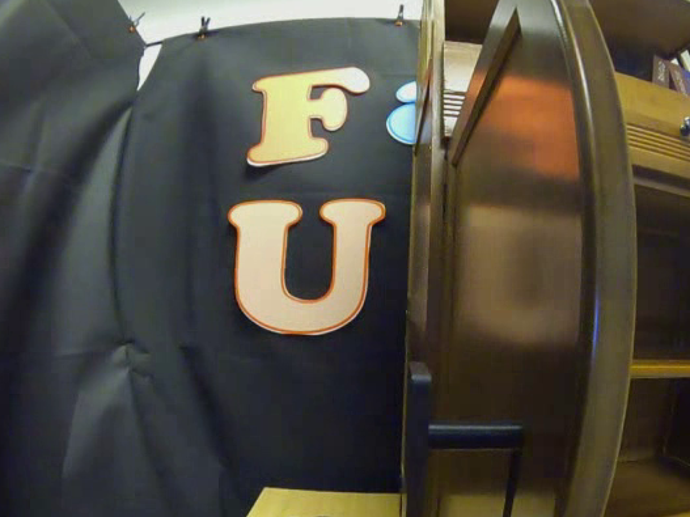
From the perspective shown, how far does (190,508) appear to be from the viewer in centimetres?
78.8

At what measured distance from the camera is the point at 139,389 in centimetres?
80.2

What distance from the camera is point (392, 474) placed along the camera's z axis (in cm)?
79.3

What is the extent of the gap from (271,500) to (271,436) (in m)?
0.173

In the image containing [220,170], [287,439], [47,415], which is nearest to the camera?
[47,415]

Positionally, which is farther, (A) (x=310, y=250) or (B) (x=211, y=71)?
(B) (x=211, y=71)

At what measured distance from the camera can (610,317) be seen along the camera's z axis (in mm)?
90

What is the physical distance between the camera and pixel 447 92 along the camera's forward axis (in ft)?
1.259

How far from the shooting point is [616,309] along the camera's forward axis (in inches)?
3.57

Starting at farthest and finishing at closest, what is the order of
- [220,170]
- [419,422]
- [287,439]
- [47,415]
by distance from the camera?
[220,170] > [287,439] > [47,415] > [419,422]

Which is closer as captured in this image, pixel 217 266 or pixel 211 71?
pixel 217 266

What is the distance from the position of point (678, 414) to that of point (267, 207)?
1.005m

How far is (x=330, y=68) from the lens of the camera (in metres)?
1.003

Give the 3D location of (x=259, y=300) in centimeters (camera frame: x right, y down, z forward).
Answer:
(-18.2, 9.6, 87.7)

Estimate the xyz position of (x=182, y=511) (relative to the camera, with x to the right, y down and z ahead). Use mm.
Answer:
(-417, 640, 768)

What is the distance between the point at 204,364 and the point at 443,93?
2.589 feet

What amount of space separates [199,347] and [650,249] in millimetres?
993

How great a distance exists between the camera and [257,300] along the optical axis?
878 mm

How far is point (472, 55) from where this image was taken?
39.3 cm

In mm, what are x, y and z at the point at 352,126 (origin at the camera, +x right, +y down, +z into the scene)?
(9, -354, 941)

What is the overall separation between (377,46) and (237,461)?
4.072ft

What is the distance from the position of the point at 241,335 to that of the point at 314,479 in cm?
40.3
